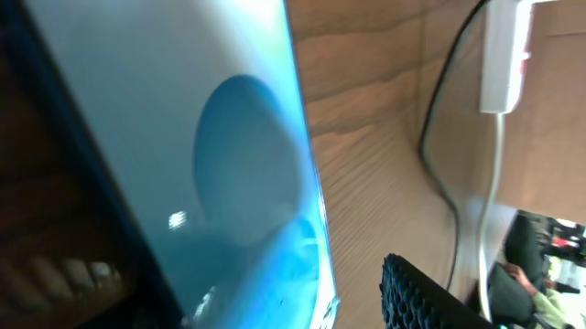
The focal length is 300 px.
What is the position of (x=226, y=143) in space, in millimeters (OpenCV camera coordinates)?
(-20, -6, 88)

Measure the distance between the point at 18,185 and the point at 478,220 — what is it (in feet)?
1.52

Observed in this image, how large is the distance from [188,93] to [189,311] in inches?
2.36

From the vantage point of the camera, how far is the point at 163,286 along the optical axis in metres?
0.07

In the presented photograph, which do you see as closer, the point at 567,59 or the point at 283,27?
the point at 283,27

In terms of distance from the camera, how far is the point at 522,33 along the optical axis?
272 millimetres

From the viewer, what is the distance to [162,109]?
7.4cm

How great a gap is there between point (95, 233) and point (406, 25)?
0.18m

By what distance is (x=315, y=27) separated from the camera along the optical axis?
0.12 metres

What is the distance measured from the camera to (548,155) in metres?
0.67

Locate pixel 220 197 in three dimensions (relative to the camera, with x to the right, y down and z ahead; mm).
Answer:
(-22, 10, 86)

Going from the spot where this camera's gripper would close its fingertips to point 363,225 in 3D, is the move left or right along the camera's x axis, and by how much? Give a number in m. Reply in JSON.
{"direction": "right", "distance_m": 0.041}

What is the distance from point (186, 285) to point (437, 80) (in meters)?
0.21

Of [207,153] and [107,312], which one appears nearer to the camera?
[107,312]

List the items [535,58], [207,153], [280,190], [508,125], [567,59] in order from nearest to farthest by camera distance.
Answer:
[207,153], [280,190], [508,125], [535,58], [567,59]

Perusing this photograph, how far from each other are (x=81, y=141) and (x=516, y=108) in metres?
0.58

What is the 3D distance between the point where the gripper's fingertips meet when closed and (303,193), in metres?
0.03

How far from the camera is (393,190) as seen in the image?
19.6 cm

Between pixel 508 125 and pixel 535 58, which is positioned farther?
pixel 535 58

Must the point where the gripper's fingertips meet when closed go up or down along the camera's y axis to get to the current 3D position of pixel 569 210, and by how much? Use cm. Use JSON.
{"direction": "down", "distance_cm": 7.4}

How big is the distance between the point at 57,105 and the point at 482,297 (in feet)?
1.79

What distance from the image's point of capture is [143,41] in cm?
6.8

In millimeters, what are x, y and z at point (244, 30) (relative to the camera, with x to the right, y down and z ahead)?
(-15, -40, 88)

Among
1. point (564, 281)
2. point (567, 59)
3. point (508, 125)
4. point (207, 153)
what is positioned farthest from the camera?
point (564, 281)

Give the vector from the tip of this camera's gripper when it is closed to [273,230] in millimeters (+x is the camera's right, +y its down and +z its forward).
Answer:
(-7, -11, 7)

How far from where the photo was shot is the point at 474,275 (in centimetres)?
45.4

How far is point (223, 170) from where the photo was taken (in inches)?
3.40
